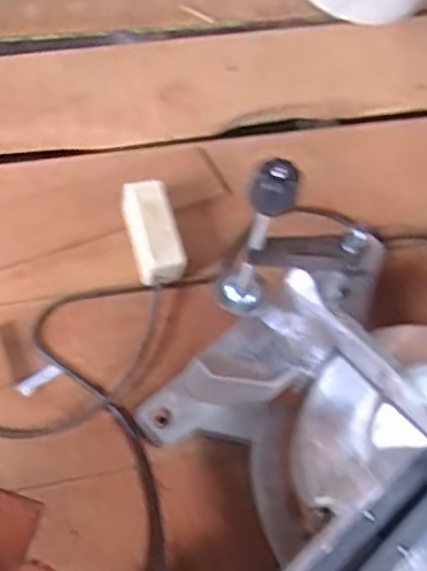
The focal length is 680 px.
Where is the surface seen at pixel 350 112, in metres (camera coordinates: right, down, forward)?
(0.184, -0.236, 0.930)

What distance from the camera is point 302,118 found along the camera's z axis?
0.898m

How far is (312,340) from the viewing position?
0.648m

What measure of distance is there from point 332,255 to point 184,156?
0.319 m

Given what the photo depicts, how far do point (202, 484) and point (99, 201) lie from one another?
33.4 cm

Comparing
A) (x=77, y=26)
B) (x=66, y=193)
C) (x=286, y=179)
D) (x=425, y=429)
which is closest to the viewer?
(x=286, y=179)

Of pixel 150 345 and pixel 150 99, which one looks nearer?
pixel 150 345

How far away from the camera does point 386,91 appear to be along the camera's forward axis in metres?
0.959

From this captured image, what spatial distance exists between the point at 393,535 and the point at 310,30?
2.273ft

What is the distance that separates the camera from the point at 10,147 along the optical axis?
80.4 cm

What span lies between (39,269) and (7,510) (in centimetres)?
25.7

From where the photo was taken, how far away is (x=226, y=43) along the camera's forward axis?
3.065ft

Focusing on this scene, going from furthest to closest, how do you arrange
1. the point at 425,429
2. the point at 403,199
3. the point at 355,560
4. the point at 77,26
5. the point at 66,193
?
the point at 77,26 > the point at 403,199 > the point at 66,193 > the point at 425,429 > the point at 355,560

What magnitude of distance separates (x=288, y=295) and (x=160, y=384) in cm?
15.5

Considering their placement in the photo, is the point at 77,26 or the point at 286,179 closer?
the point at 286,179

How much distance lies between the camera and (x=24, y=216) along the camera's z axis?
761mm

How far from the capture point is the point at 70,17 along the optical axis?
0.950 m

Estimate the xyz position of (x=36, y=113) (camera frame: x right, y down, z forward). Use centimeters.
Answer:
(-22.4, -21.8, 82.9)

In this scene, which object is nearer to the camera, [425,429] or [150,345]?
[425,429]

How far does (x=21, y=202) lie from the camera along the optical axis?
77.1 cm

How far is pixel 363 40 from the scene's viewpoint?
0.984 meters

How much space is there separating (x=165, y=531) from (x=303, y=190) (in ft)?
1.366

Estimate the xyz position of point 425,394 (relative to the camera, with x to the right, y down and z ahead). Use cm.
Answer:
(18.8, 9.7, 63.2)
